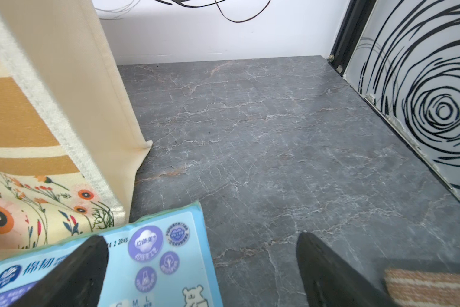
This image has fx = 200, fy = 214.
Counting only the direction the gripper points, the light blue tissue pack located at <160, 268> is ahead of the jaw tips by 0.8 centimetres.
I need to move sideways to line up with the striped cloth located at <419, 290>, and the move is 15.1 centimetres to the right.
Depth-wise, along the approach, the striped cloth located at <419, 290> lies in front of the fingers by 1.7 centimetres.
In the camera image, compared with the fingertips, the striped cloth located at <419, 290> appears lower.
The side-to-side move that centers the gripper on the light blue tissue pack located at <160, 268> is 2.4 centimetres to the left.
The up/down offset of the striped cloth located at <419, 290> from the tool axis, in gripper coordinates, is 6.8 centimetres down.
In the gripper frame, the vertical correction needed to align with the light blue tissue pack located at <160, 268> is 3.1 centimetres down.
